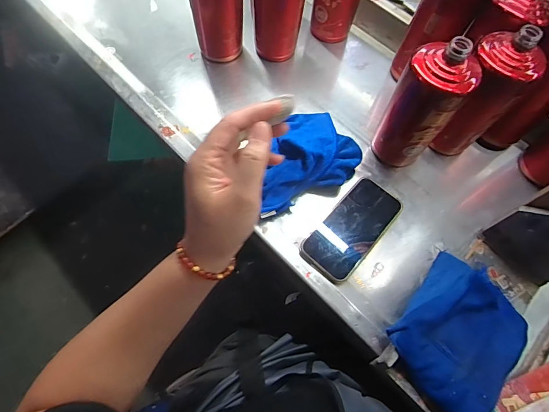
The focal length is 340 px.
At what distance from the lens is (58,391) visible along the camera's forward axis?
29.5 centimetres

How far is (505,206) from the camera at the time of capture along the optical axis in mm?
517

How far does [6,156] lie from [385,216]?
1.317 metres

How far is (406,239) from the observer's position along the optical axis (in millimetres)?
487

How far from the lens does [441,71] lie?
1.301 feet

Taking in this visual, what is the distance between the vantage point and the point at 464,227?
49.7 centimetres

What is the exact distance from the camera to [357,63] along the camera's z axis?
64.9 centimetres

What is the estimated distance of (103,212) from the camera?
126.1cm

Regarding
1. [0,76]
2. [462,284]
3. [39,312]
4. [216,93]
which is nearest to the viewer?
[462,284]

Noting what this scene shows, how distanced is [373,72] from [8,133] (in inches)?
50.76

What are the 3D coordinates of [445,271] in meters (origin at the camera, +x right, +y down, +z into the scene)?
(0.218, 0.084, 0.439)

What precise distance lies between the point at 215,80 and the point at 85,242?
2.980 feet

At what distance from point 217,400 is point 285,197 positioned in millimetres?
276

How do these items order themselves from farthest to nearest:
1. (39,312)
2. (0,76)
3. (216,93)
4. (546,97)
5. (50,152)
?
(0,76) > (50,152) > (39,312) > (216,93) > (546,97)

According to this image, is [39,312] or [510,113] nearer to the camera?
[510,113]

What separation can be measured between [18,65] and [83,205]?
0.647 m

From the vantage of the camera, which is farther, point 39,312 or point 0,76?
point 0,76

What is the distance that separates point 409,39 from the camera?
1.828 ft

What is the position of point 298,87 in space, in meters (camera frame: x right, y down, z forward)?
(0.041, -0.208, 0.604)

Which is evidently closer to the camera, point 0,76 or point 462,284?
point 462,284

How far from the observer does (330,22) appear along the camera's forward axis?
0.614 metres

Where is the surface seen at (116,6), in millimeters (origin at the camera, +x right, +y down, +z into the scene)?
(-522, -661, 1144)

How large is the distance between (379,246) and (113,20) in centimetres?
119.2
